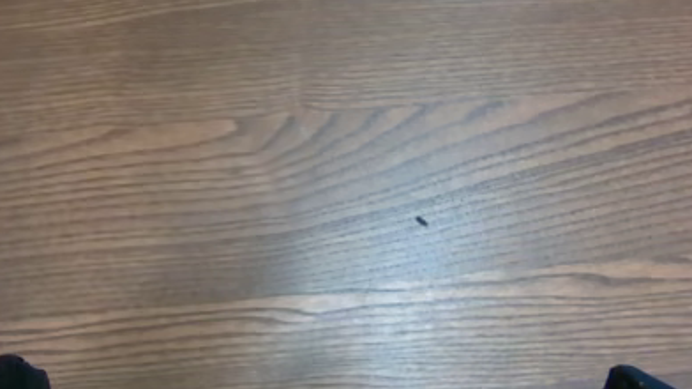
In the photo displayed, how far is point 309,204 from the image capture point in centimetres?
38.2

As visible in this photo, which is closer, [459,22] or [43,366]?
[43,366]

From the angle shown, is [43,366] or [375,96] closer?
[43,366]

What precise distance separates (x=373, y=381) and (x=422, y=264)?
0.080 metres

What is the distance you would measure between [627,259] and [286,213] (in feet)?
0.751

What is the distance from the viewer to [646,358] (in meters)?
0.377

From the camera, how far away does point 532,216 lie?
1.288ft

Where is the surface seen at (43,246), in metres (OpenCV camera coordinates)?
(-0.197, 0.034, 0.362)

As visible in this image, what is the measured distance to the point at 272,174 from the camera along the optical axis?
38.5 cm

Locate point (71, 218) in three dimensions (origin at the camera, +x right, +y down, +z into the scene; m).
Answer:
(-0.181, 0.016, 0.368)

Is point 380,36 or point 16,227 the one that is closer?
point 16,227

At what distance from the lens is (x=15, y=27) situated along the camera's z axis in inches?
15.58

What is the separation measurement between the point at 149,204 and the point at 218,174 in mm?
49

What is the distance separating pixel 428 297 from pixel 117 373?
20.1 cm

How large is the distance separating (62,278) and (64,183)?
6.4cm

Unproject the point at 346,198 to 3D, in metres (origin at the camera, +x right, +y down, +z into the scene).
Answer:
(0.000, 0.003, 0.385)

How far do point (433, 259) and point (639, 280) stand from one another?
138mm

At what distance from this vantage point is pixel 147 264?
365 mm

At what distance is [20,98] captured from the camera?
1.259ft

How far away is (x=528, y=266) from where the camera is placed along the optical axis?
385mm

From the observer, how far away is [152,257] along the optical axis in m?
0.366
